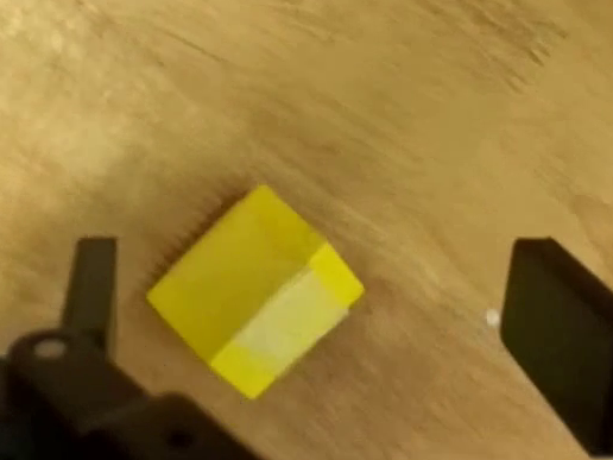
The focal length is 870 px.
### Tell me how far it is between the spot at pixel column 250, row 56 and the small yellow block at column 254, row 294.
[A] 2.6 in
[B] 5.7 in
A

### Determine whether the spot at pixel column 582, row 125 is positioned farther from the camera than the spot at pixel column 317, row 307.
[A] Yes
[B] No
A

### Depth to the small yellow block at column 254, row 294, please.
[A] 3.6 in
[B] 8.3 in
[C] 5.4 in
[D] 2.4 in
B

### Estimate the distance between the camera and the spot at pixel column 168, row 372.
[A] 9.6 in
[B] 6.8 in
A

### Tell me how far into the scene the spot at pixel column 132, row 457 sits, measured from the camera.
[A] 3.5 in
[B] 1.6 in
A

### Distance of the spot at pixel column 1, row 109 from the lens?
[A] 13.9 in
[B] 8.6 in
B

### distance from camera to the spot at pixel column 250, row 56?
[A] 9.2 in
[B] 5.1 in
A

